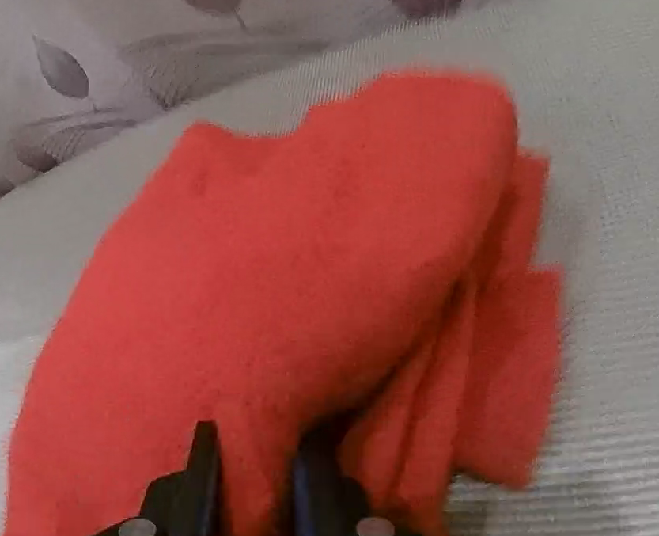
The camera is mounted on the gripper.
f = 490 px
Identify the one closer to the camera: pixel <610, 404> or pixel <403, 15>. pixel <610, 404>
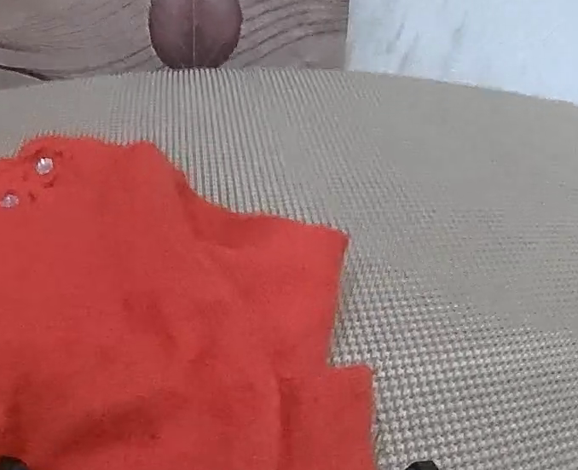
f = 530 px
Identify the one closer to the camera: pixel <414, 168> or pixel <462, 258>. pixel <462, 258>
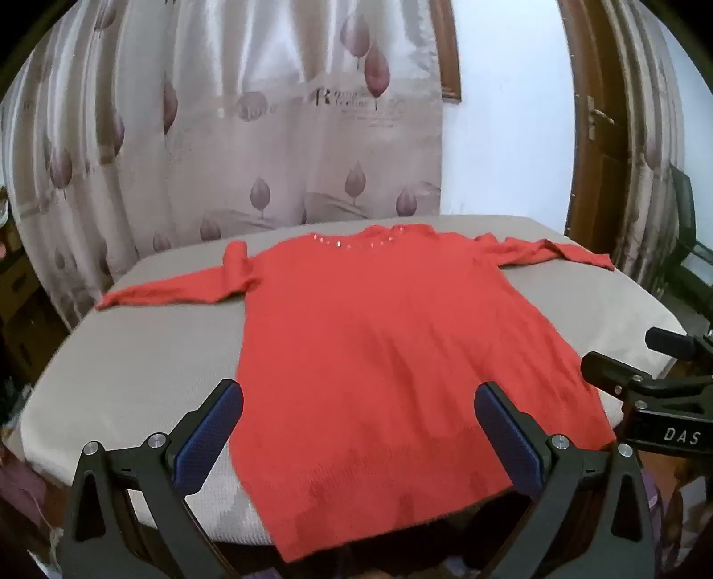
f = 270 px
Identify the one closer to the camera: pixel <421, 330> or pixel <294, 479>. pixel <294, 479>
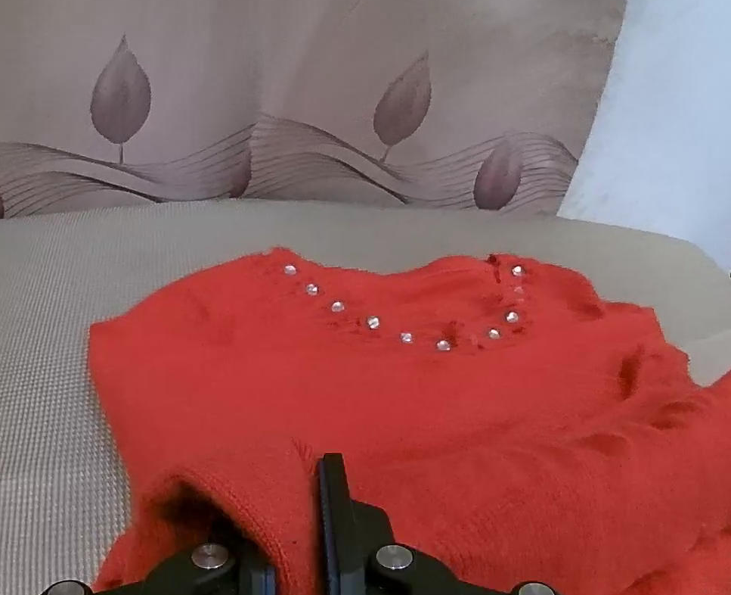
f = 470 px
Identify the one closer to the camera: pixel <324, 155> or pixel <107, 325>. pixel <107, 325>
